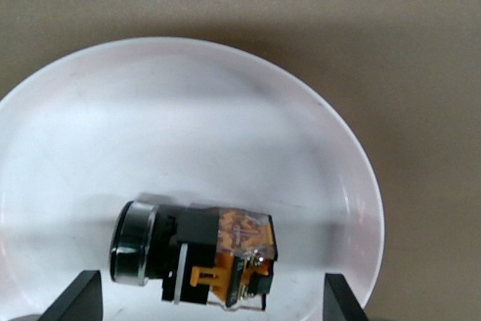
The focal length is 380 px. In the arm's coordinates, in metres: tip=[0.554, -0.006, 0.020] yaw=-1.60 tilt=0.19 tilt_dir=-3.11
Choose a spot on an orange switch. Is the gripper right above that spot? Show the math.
Orange switch: at (195, 257)
Spot straight below the gripper: (216, 282)
Gap right in the picture: about -0.008 m
Gap up in the picture: about 0.020 m
Picture right, in the arm's axes = (cos(yaw), sin(yaw)) = (cos(-1.60), sin(-1.60)) = (-0.029, -1.000)
Picture up, in the arm's axes = (-sin(yaw), cos(yaw)) = (1.000, -0.029)
Move = gap right * picture right + gap up * picture up = -0.008 * (-0.029, -1.000) + 0.020 * (1.000, -0.029) = (0.020, 0.007) m
Goal = tip + move = (0.554, -0.006) + (0.020, 0.007) = (0.574, 0.001) m
Distance to move = sqrt(0.020^2 + 0.007^2) = 0.021 m
Lined up (within 0.02 m)? 0.021 >= 0.02, so no
